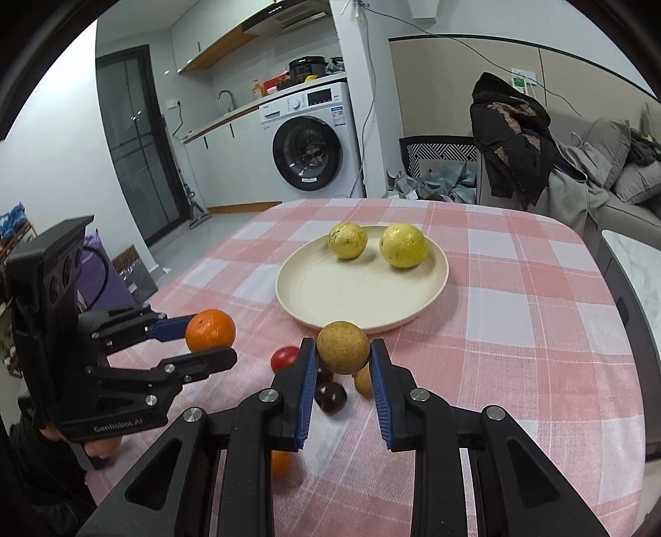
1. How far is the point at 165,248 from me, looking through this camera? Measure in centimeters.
The point at 165,248 sits about 205.8 cm away.
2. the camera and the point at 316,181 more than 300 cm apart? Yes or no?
No
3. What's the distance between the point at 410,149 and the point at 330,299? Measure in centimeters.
I get 195.1 cm.
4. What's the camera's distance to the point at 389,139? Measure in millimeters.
The depth is 1465 mm.
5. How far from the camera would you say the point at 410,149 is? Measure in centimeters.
Estimated at 178.9 cm.
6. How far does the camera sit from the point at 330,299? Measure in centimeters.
About 28.9 cm from the camera.
